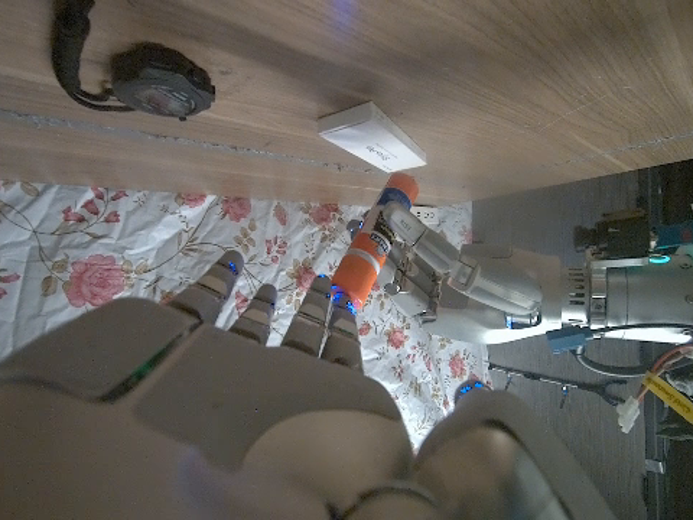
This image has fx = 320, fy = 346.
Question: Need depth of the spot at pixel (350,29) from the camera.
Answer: Approx. 8.1 inches.

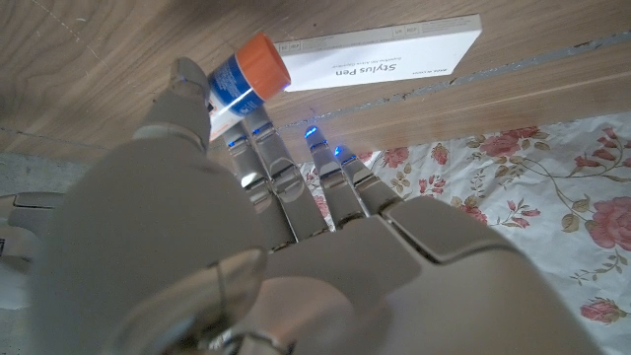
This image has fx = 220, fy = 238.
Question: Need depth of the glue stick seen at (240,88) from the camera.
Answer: Approx. 4.3 inches.

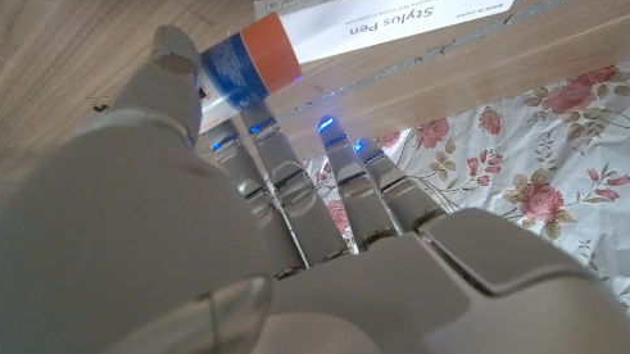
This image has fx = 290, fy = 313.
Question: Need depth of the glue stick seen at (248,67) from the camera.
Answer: Approx. 4.9 inches.

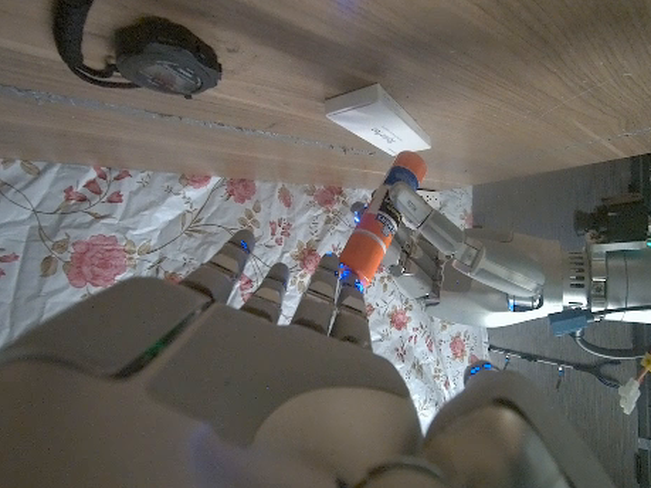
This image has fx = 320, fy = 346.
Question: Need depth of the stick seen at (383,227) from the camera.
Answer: Approx. 8.9 inches.

